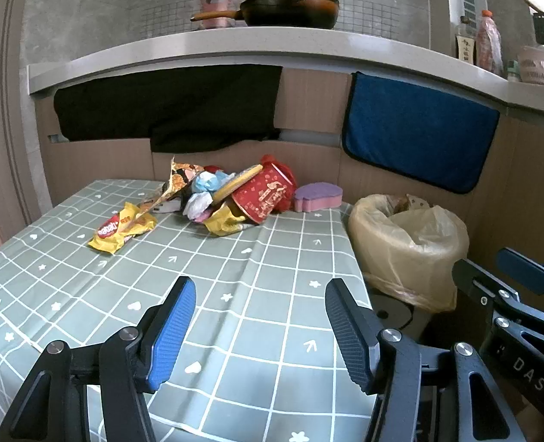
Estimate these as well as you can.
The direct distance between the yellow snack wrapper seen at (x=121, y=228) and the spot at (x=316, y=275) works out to 11.7 inches.
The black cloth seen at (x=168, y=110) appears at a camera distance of 20.0 inches.
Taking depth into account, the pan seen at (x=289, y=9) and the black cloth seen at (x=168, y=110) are 16.6 inches apart.
